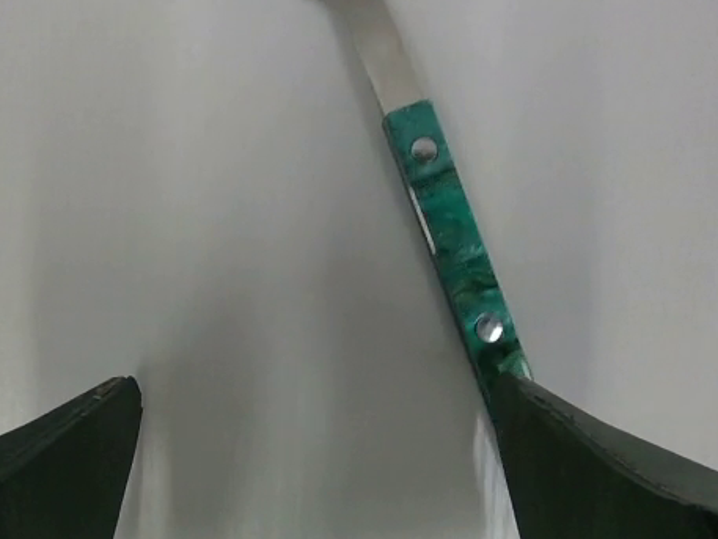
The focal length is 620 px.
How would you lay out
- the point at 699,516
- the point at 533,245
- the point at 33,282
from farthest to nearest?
the point at 533,245 → the point at 33,282 → the point at 699,516

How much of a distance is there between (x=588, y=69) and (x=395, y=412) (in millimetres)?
105

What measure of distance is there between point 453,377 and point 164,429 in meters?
0.074

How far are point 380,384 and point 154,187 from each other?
0.075 metres

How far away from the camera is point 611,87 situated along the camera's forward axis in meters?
0.173

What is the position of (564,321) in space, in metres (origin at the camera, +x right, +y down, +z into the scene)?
(0.053, 0.014, 0.164)

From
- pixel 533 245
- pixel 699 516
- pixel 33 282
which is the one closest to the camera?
pixel 699 516

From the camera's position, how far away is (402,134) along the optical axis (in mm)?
151

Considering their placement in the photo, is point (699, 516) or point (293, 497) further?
point (293, 497)

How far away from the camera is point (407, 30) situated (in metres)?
0.165

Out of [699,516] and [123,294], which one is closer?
[699,516]

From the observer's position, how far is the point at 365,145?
0.527ft

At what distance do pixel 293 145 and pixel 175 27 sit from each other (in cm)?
4.2

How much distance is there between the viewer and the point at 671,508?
0.248 ft

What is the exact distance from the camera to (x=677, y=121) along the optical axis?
0.175 meters

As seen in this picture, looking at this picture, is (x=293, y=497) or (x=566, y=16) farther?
(x=566, y=16)

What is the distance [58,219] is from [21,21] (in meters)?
0.051

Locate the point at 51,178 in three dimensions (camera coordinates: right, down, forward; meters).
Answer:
(-0.076, -0.023, 0.148)

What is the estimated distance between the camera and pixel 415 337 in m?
0.157

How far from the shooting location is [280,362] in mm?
152

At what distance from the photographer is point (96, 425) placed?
0.117m

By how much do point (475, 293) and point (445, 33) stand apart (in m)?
0.069

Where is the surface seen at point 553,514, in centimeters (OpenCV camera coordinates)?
(3.5, 4.5, 11.2)
